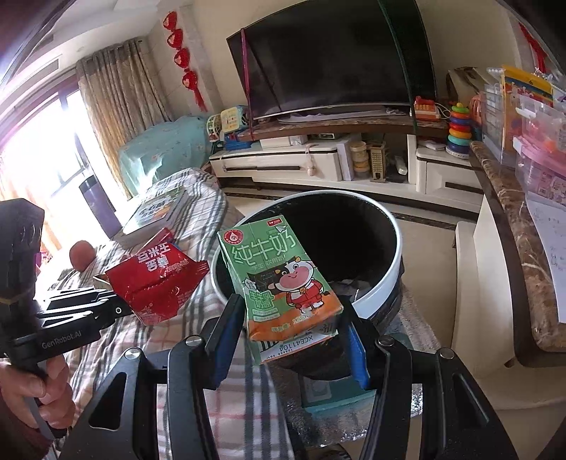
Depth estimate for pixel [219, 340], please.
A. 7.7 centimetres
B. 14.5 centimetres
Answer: A.
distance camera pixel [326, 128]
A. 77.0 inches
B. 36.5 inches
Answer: B.
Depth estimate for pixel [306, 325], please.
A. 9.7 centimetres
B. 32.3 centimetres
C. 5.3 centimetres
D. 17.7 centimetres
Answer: A.
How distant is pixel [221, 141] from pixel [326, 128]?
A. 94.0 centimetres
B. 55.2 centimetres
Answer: A.
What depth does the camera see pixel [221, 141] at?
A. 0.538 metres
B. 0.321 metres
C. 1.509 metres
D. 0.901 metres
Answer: C.
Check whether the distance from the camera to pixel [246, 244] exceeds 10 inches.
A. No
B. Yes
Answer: A.
